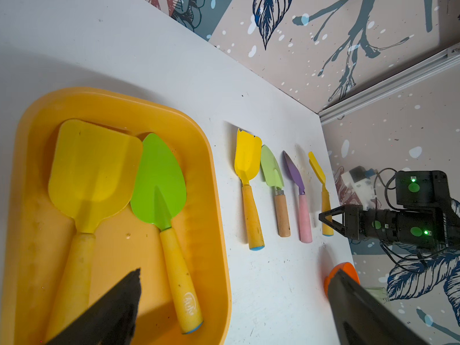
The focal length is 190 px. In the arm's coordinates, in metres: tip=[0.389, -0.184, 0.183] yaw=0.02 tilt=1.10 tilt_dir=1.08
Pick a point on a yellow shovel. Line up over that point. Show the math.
Yellow shovel: at (97, 155)
Where the gripper would land: (128, 269)
Gap right in the picture ≈ -0.057 m
Gap up in the picture ≈ 0.097 m
Picture right, in the arm's axes = (cos(yaw), sin(yaw)) = (cos(0.02), sin(0.02)) = (1.000, 0.020)
Picture up, in the arm's axes = (-sin(yaw), cos(yaw)) = (-0.020, 1.000)
Move = gap right · picture right + gap up · picture up = -0.057 · (1.000, 0.020) + 0.097 · (-0.020, 1.000) = (-0.059, 0.096) m
Goal = tip + move = (0.389, -0.184) + (-0.059, 0.096) = (0.330, -0.088) m
Distance to move = √((-0.059)² + 0.096²) = 0.113 m
Lined up already (within 0.02 m)? 0.113 ≥ 0.02, so no
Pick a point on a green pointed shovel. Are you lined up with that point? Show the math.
Green pointed shovel: at (159, 198)
Where the gripper would land: (128, 269)
Gap right in the picture ≈ 0.014 m
Gap up in the picture ≈ 0.073 m
Picture right, in the arm's axes = (cos(yaw), sin(yaw)) = (cos(0.02), sin(0.02)) = (1.000, 0.020)
Picture up, in the arm's axes = (-sin(yaw), cos(yaw)) = (-0.020, 1.000)
Move = gap right · picture right + gap up · picture up = 0.014 · (1.000, 0.020) + 0.073 · (-0.020, 1.000) = (0.013, 0.073) m
Goal = tip + move = (0.389, -0.184) + (0.013, 0.073) = (0.402, -0.111) m
Distance to move = √(0.013² + 0.073²) = 0.074 m
Lined up (within 0.02 m)? 0.074 ≥ 0.02, so no
